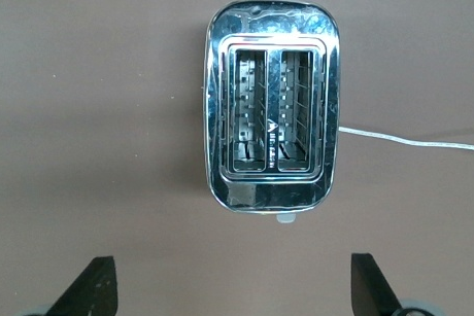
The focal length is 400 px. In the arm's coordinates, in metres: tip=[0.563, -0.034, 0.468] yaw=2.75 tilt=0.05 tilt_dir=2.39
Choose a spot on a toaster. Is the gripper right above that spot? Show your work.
Toaster: pixel (271, 117)
Spot straight below the gripper: (236, 134)
Error right in the picture ≈ 0.040 m
Error up in the picture ≈ 0.020 m
Picture right, in the arm's axes = (cos(yaw), sin(yaw)) = (cos(2.75), sin(2.75)) = (-0.924, 0.382)
Picture up, in the arm's axes = (-sin(yaw), cos(yaw)) = (-0.382, -0.924)
Move = error right × picture right + error up × picture up = 0.040 × (-0.924, 0.382) + 0.020 × (-0.382, -0.924) = (-0.045, -0.003) m
Goal = tip + move = (0.563, -0.034) + (-0.045, -0.003) = (0.518, -0.037) m
Distance to move = √((-0.045)² + (-0.003)²) = 0.045 m
Lined up (within 0.02 m)? 0.045 ≥ 0.02, so no
